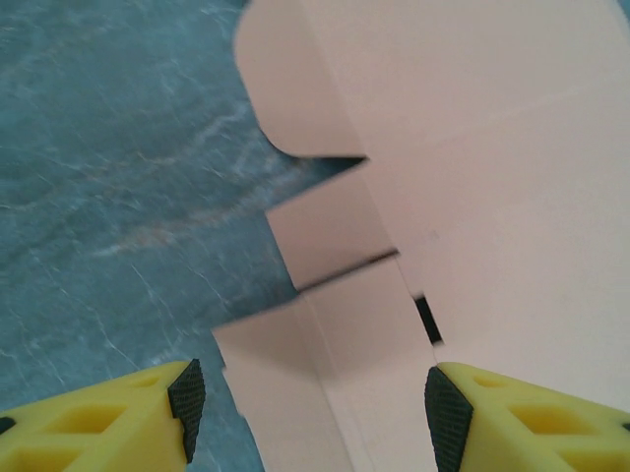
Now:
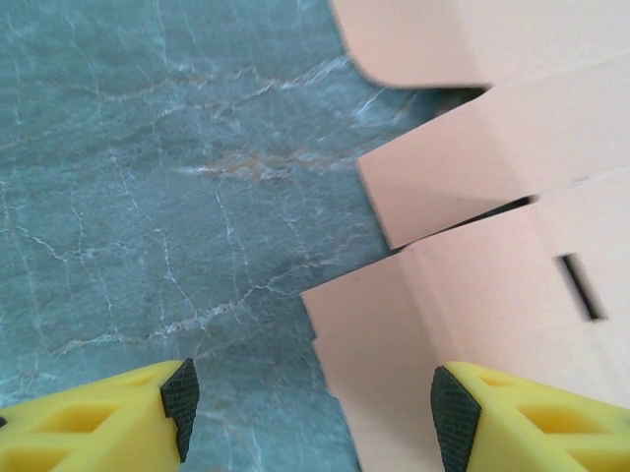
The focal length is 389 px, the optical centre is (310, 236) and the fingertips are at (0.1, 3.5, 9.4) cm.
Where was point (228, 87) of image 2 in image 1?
[122, 173]
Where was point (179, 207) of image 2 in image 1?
[104, 286]
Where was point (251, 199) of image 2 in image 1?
[163, 262]
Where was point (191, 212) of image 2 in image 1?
[115, 287]
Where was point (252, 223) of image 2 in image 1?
[169, 282]
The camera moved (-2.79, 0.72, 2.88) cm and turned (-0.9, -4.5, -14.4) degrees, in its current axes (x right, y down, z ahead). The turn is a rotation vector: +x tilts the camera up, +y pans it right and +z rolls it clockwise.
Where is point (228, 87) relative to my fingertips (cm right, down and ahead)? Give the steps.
In image 1: (122, 173)
Lens distortion: small
Without the rotation = (122, 173) rotated by (0.9, 4.5, 14.4) degrees = (179, 129)
Shift in x = 179 - 228 = -49 px
Pixels from centre = 179 - 310 = -131 px
Depth = (focal length * move right - pixels from centre * move ahead) / shift = (389 * (-2.79) - (-131) * 2.88) / (-49) = (-1085.31 - (-377.28)) / (-49) = -708.03 / (-49) = 14.4 cm
Right of the camera = (x - centre x) * depth / focal length = (228 - 310) * 14.4 / 389 = -3.0 cm
Down from the camera = (y - centre y) * depth / focal length = (87 - 236) * 14.4 / 389 = -5.5 cm
From the fingertips = (right, down, depth) - fingertips = (-3.0, -5.5, 14.4) - (0.1, 3.5, 9.4) = (-3.1, -9.0, 5.0) cm
Between the fingers? no
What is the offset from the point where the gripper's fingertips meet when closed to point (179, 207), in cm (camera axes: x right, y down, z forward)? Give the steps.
In image 1: (104, 286)
Lens distortion: small
Without the rotation = (104, 286) rotated by (0.9, 4.5, 14.4) degrees = (137, 231)
Shift in x = 137 - 179 = -42 px
Pixels from centre = 137 - 310 = -173 px
Depth = (focal length * move right - pixels from centre * move ahead) / shift = (389 * (-2.79) - (-173) * 2.88) / (-42) = (-1085.31 - (-498.24)) / (-42) = -587.07 / (-42) = 14.0 cm
Right of the camera = (x - centre x) * depth / focal length = (179 - 310) * 14.0 / 389 = -4.7 cm
Down from the camera = (y - centre y) * depth / focal length = (207 - 236) * 14.0 / 389 = -1.0 cm
From the fingertips = (right, down, depth) - fingertips = (-4.7, -1.0, 14.0) - (0.1, 3.5, 9.4) = (-4.8, -4.5, 4.6) cm
Between the fingers? no
